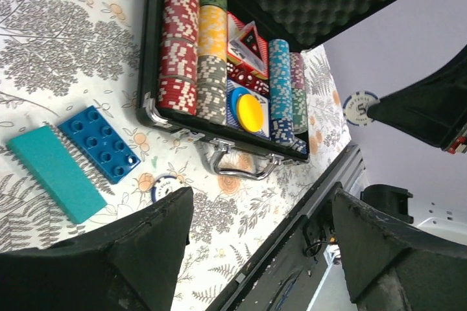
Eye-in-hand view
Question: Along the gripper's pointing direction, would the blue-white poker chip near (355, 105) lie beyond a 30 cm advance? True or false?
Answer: False

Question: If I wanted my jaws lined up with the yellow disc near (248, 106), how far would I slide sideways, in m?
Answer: left by 0.019

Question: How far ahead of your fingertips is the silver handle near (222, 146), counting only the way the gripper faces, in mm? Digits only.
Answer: 136

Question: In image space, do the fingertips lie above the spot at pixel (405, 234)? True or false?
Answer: True

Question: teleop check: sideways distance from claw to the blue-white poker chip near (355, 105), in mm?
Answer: right by 99

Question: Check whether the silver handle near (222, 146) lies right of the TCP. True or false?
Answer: False

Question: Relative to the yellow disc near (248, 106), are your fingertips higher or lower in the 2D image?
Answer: Lower

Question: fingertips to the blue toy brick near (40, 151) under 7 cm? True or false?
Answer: False

